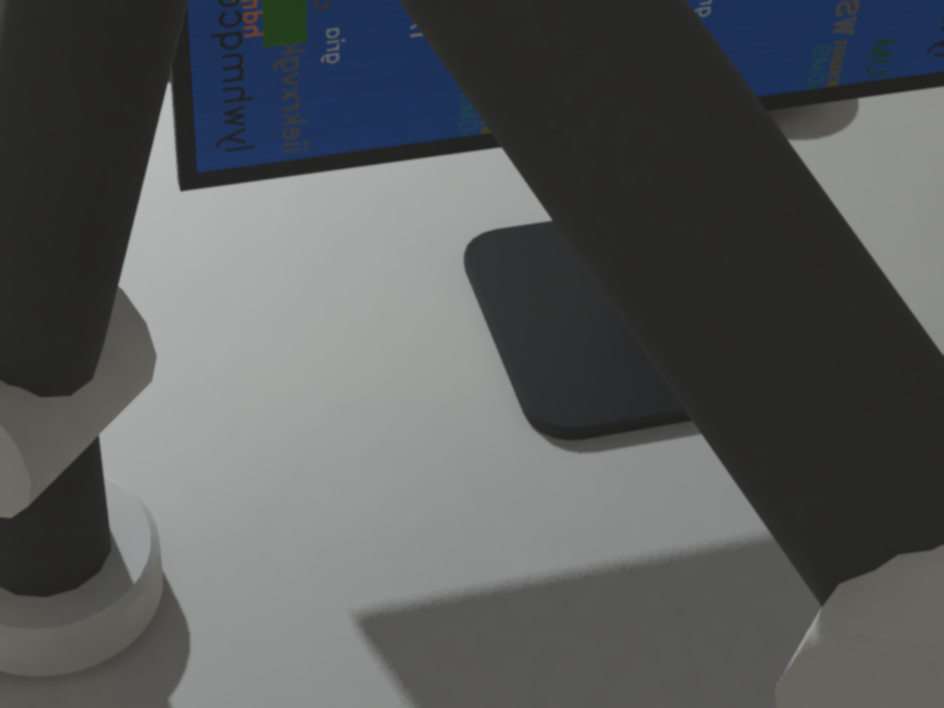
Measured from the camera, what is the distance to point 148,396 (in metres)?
1.106

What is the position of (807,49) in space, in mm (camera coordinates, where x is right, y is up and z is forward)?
(174, 157, 1056)

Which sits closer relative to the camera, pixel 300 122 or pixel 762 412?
pixel 762 412

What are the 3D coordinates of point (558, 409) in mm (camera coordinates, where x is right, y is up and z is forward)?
(46, -30, 1099)

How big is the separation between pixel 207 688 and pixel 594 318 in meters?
0.322

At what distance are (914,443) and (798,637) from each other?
1.711 feet

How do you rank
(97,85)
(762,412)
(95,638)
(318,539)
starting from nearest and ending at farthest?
1. (762,412)
2. (97,85)
3. (95,638)
4. (318,539)

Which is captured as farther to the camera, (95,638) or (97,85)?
(95,638)

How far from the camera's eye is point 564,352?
113.2 cm

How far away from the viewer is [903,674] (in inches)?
19.02

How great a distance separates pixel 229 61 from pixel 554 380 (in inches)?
10.56

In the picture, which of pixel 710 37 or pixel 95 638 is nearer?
pixel 710 37

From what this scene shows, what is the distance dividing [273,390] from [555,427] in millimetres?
155

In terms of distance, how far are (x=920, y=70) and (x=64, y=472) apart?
1.641 feet

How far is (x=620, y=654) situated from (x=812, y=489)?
0.500 m

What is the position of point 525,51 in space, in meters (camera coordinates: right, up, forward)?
(0.014, 0.078, 0.525)

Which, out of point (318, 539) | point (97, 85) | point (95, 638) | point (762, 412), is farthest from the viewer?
point (318, 539)

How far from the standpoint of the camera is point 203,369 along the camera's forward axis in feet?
3.684

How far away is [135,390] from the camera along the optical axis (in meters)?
0.919

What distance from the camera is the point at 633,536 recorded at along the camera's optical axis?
1050mm

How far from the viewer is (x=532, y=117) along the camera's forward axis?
529 millimetres

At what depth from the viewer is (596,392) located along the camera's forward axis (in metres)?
1.110

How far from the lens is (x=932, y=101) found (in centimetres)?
133.1
